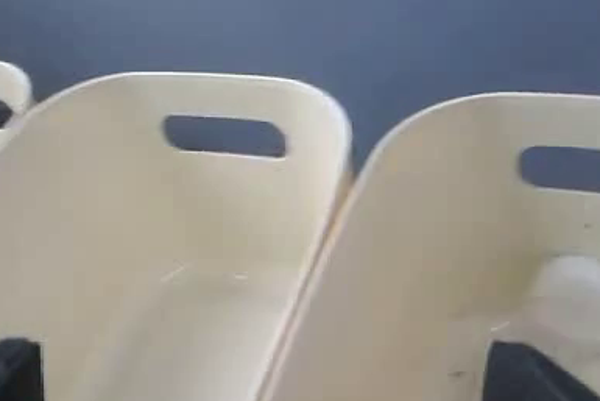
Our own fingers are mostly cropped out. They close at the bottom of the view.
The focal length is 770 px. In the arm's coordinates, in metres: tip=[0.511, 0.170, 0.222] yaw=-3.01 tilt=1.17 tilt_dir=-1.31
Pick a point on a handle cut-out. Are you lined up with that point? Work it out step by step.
Handle cut-out: pixel (187, 131)
Spot straight below the gripper: below the picture
Gap right in the picture ≈ -0.094 m
Gap up in the picture ≈ 0.282 m
Picture right, in the arm's axes = (cos(yaw), sin(yaw)) = (cos(-3.01), sin(-3.01)) = (-0.991, -0.131)
Picture up, in the arm's axes = (-sin(yaw), cos(yaw)) = (0.131, -0.991)
Move = gap right × picture right + gap up × picture up = -0.094 × (-0.991, -0.131) + 0.282 × (0.131, -0.991) = (0.130, -0.267) m
New position = tip + move = (0.511, 0.170) + (0.130, -0.267) = (0.641, -0.097) m
Distance to move = √(0.130² + (-0.267)²) = 0.297 m
Lined up (within 0.02 m)? 0.297 ≥ 0.02, so no
